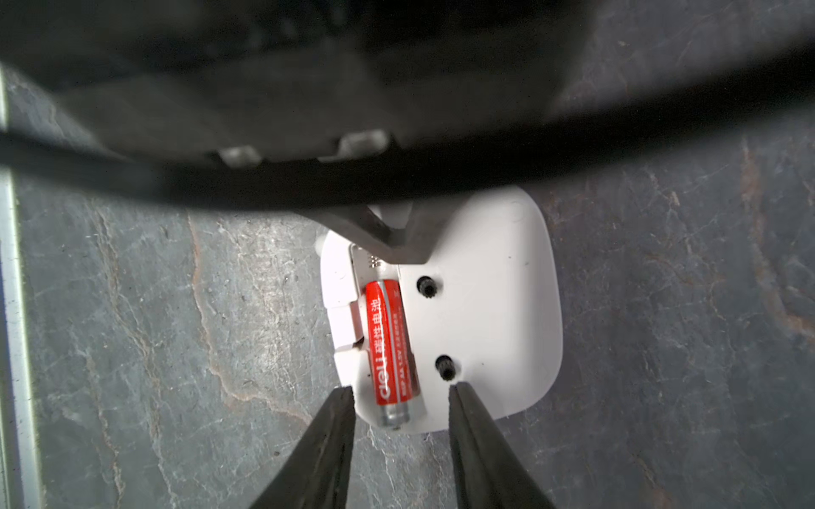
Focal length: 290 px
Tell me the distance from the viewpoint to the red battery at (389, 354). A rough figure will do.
0.11 m

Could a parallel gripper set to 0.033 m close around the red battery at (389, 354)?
yep

